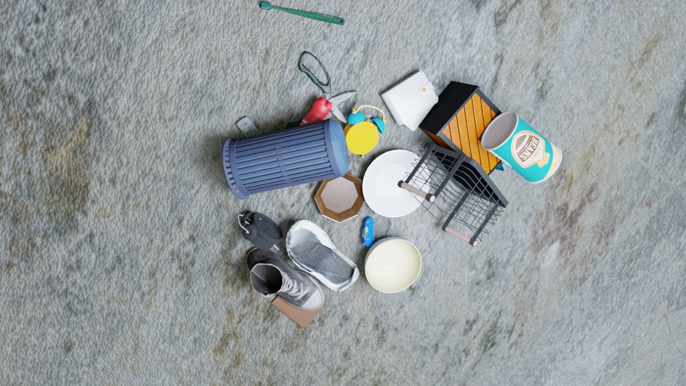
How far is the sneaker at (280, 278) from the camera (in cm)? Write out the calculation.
Edge pixels: (246, 258), (323, 306)
Physical size parallel to the image plane ~ 22.2 cm
Apparent size = sqrt((323 - 246)**2 + (306 - 258)**2) = 91 px
Focal length ~ 490 px
Distance from the camera = focal length * physical size / apparent size = 490 * 22.2 / 91 = 119.5 cm
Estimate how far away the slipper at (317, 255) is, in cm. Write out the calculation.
Edge pixels: (290, 228), (349, 287)
Physical size parallel to the image plane ~ 21.1 cm
Apparent size = sqrt((349 - 290)**2 + (287 - 228)**2) = 83 px
Distance from the camera = focal length * physical size / apparent size = 490 * 21.1 / 83 = 124.6 cm
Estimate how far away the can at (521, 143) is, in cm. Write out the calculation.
Edge pixels: (489, 123), (555, 171)
Physical size parallel to the image plane ~ 18.1 cm
Apparent size = sqrt((555 - 489)**2 + (171 - 123)**2) = 82 px
Distance from the camera = focal length * physical size / apparent size = 490 * 18.1 / 82 = 108.2 cm
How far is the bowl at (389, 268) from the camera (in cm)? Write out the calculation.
Edge pixels: (364, 265), (422, 265)
Physical size parallel to the image plane ~ 15.0 cm
Apparent size = 422 - 364 = 58 px
Distance from the camera = focal length * physical size / apparent size = 490 * 15.0 / 58 = 126.7 cm
